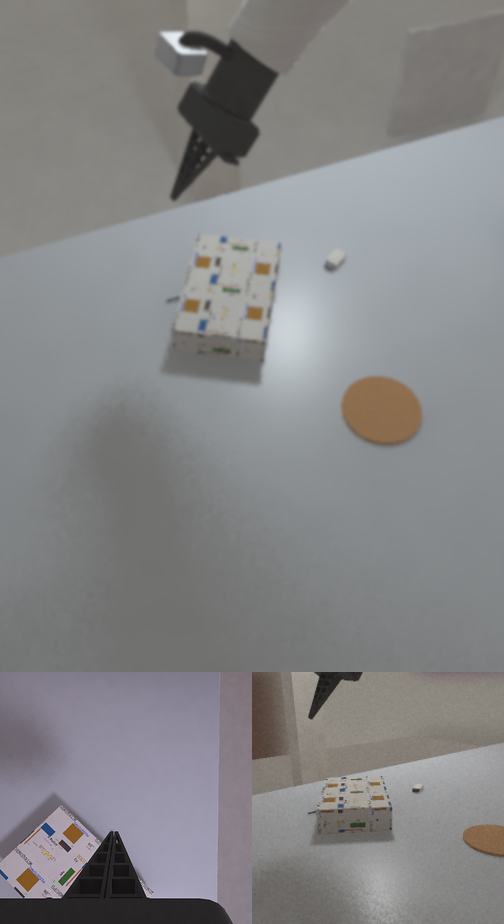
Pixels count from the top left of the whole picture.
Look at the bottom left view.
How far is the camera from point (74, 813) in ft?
1.088

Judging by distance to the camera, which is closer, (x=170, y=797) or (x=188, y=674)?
(x=170, y=797)

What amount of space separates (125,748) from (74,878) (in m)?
0.240

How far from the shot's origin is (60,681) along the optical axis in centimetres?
40.2

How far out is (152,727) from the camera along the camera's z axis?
1.285 ft

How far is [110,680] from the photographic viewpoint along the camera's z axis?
414 mm

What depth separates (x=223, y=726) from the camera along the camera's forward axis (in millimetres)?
1421

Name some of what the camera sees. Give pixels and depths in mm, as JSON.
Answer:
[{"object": "box", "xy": [52, 857], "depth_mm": 272}]

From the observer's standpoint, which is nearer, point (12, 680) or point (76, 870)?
point (76, 870)

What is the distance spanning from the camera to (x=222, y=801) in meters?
1.260

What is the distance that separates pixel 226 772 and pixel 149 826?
119.0 cm

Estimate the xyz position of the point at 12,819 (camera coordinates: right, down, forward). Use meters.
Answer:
(-0.185, 0.035, 0.320)

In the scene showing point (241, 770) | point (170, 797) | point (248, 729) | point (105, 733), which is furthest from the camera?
point (248, 729)

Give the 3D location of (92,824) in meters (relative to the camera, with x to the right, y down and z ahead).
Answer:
(-0.057, 0.045, 0.329)

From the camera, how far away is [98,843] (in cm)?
28.2

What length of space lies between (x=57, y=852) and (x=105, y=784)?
5.49 inches

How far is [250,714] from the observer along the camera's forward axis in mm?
1473

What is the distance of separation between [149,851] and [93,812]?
0.115 metres
